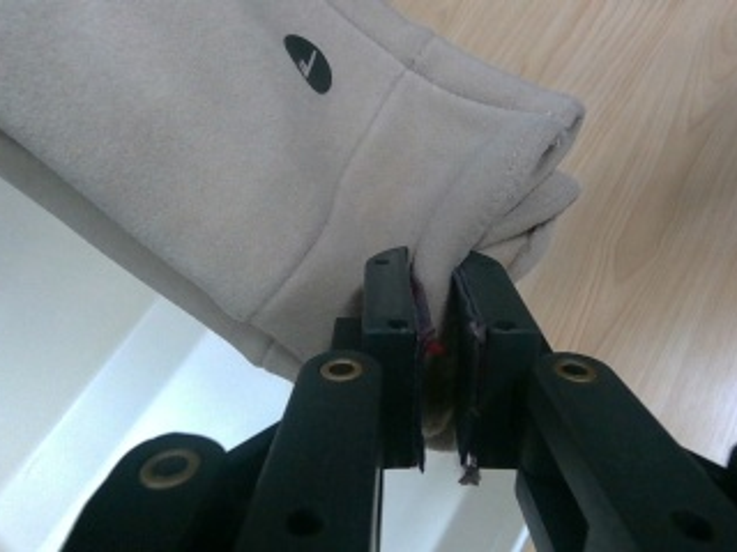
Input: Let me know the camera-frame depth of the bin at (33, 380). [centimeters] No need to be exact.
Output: 30 cm
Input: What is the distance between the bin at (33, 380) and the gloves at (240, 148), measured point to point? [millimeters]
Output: 263 mm
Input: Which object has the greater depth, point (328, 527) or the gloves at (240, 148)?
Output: The gloves at (240, 148)
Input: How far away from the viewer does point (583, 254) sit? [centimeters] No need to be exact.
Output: 31 cm
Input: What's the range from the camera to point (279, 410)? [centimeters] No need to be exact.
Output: 30 cm
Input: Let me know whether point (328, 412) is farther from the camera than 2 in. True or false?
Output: True
